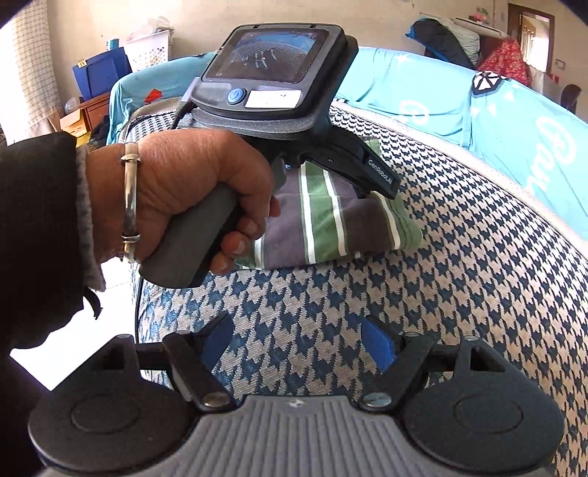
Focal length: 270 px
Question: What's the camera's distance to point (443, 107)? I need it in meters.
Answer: Around 0.413 m.

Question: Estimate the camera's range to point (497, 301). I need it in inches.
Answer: Around 8.0 in.

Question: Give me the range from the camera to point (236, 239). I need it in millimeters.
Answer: Around 171 mm.

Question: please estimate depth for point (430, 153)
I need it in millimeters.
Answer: Around 416 mm.

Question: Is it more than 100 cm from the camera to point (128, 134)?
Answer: Nope.

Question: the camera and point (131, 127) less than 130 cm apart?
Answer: Yep.

